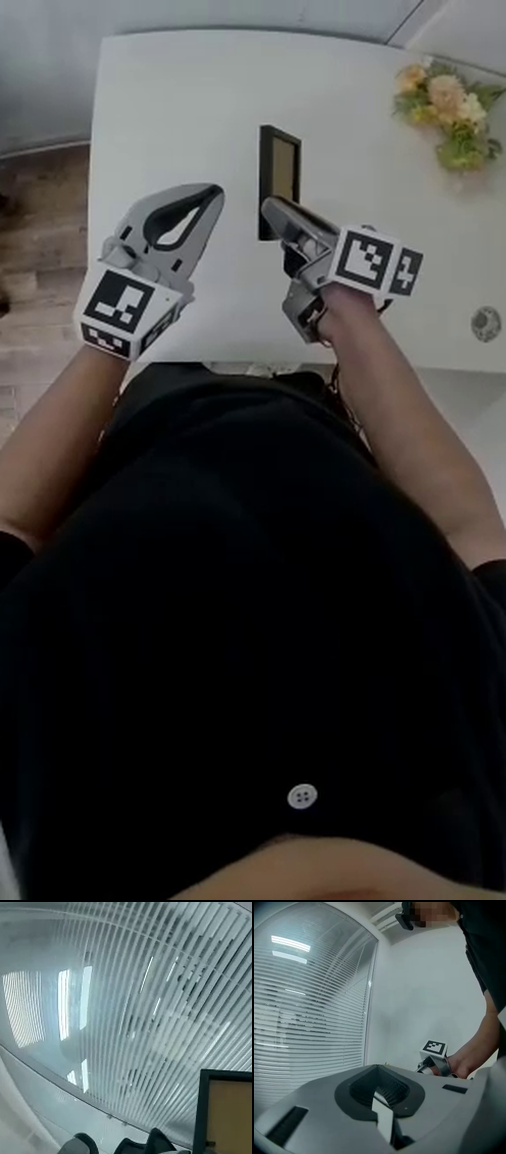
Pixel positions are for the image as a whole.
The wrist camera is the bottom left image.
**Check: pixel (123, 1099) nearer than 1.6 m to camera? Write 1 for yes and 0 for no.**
1

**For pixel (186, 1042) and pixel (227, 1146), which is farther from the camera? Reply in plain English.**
That's pixel (186, 1042).

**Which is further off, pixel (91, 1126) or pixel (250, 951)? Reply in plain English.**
I'd go with pixel (91, 1126).

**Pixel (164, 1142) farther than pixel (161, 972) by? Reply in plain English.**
0.242 m more distance.

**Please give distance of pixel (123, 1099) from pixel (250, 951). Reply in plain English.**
Approximately 0.820 m.

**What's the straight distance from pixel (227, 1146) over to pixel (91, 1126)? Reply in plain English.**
About 1.414 m.

